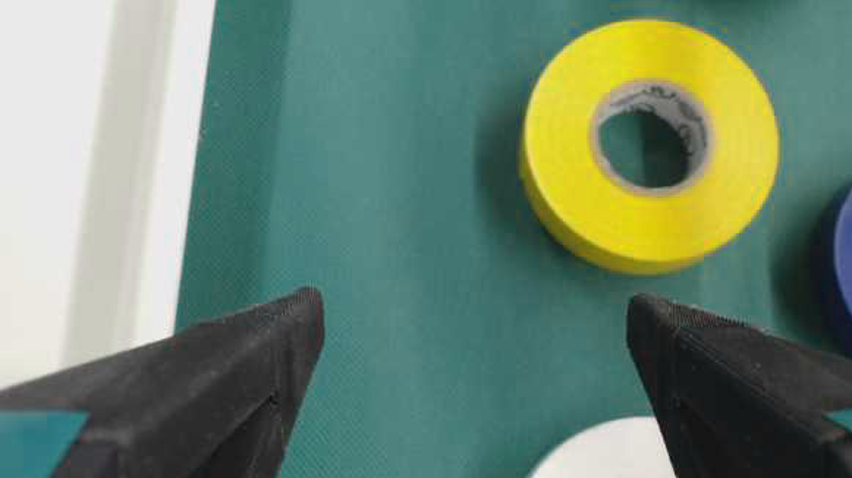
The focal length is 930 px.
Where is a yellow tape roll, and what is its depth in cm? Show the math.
Position in the image: (663, 68)
Opposite edges: (556, 236), (736, 55)
Span in pixels = √((736 - 556)² + (236 - 55)²) = 255 px
Real span ≈ 7.7 cm
Distance = focal length · real span / span in pixels = 930 · 7.7 / 255 = 28.1 cm
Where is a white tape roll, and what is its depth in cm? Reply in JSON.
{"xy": [610, 469], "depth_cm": 24.9}
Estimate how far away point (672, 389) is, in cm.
13.7
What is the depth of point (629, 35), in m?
0.277
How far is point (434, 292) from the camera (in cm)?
27.5
